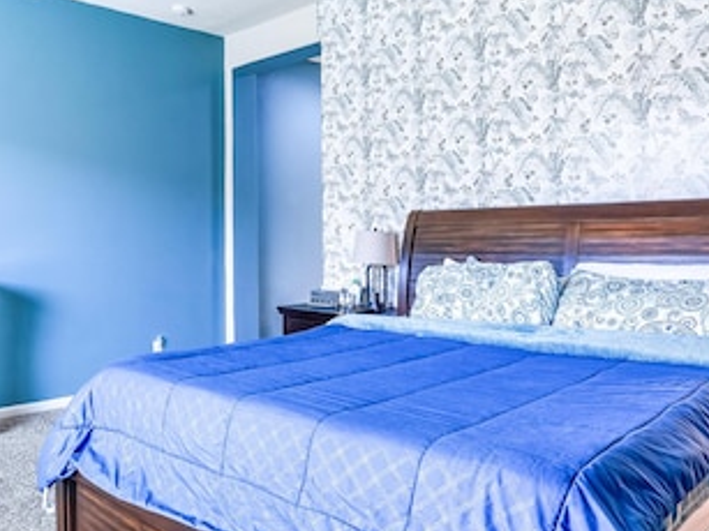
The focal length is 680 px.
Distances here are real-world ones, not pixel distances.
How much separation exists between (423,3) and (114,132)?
7.92ft

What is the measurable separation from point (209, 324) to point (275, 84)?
90.0 inches

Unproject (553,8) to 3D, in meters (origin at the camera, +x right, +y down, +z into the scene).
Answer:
(1.05, -1.38, 3.74)

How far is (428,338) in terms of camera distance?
305cm

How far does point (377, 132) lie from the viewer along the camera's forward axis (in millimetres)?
4572

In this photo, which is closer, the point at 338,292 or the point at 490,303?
the point at 490,303

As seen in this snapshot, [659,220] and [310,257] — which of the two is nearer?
[659,220]

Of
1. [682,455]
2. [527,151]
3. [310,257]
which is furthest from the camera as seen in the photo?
[310,257]

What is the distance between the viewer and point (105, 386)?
224 cm

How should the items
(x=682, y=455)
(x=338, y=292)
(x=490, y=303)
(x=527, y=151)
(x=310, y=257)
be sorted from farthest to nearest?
(x=310, y=257), (x=338, y=292), (x=527, y=151), (x=490, y=303), (x=682, y=455)

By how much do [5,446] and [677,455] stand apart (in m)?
3.56

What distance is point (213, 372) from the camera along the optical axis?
7.20 feet

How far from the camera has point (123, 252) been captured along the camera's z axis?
198 inches

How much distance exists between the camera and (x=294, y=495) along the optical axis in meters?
1.63

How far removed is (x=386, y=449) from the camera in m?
1.53

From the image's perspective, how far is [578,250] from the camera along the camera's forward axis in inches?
139

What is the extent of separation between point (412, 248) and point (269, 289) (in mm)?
2294

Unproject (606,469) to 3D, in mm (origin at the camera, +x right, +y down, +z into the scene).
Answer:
(480, 395, 1365)

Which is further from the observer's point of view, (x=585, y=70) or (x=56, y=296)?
(x=56, y=296)

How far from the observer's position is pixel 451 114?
4.19 meters

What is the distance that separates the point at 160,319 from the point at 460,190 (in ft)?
8.62

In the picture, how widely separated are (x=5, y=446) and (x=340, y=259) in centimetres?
249

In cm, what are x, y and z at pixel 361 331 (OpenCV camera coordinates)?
(2, 31, 322)
